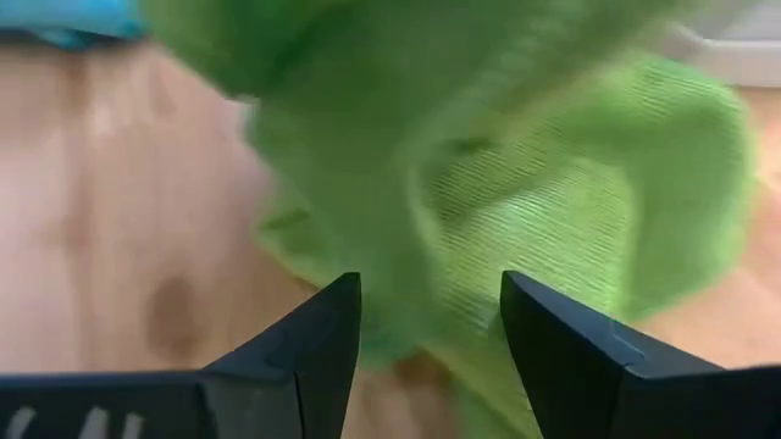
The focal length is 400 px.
> Relative to my gripper, is the towel at <486, 144> on the left or the right?
A: left
B: right
B
> For the hand to aim right at the towel at <486, 144>, up or down according to its camera?
A: up
B: down
A
> How far does the camera sit from the towel at <486, 144>?
A: 46 mm
B: 126 mm
C: 76 mm
B
